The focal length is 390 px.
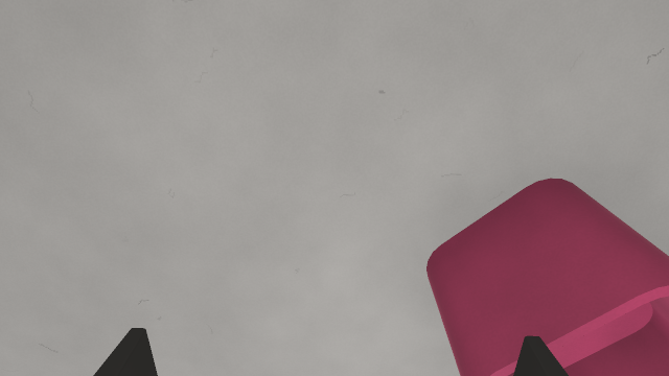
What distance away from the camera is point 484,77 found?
14.5 cm

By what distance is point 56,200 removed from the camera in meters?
0.168

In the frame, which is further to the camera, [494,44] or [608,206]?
[608,206]

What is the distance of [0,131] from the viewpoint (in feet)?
0.508

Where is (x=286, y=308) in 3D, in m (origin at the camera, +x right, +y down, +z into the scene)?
(-0.024, 0.061, 0.194)

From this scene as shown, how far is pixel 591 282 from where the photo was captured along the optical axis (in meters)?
0.114

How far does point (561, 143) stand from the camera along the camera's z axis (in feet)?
0.510

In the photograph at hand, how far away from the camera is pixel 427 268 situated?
181 millimetres

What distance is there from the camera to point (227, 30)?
0.453ft

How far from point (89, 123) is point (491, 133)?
160mm

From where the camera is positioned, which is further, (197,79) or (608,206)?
(608,206)

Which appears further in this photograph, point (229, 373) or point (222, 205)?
point (229, 373)

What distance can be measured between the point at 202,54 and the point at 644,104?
0.554 ft

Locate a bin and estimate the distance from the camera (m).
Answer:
(553,287), 0.122 m

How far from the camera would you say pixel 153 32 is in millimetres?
139

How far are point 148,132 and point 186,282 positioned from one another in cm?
7.6

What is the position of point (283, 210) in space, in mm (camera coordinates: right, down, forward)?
(-22, 10, 170)
